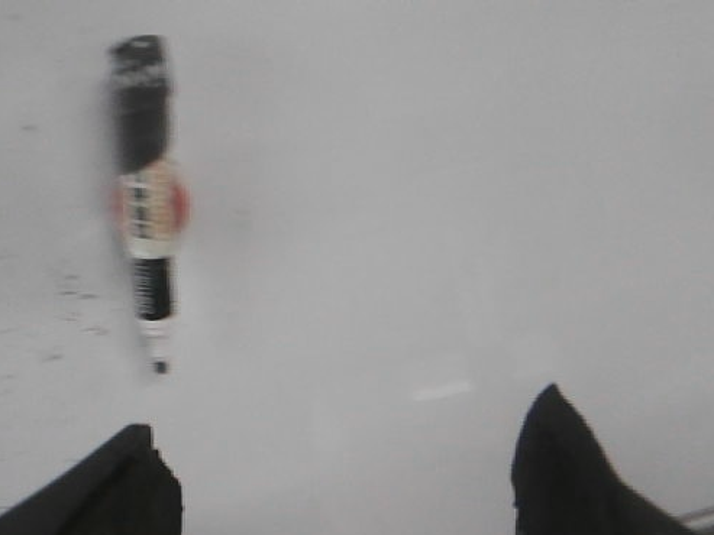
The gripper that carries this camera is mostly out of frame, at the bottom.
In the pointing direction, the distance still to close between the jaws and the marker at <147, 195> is 17.3 cm.
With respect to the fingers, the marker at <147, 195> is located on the left.
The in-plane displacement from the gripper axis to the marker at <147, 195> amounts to 7.2 cm to the left and 2.0 cm up.
